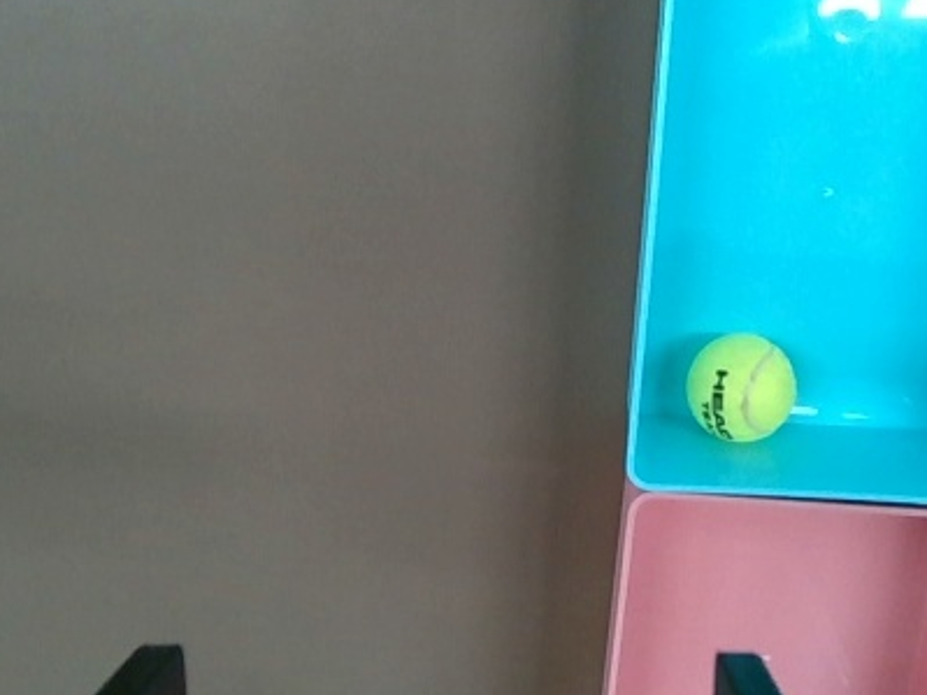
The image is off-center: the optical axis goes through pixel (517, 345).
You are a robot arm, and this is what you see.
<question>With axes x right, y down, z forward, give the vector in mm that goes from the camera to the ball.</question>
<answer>(136, 24, 547)</answer>
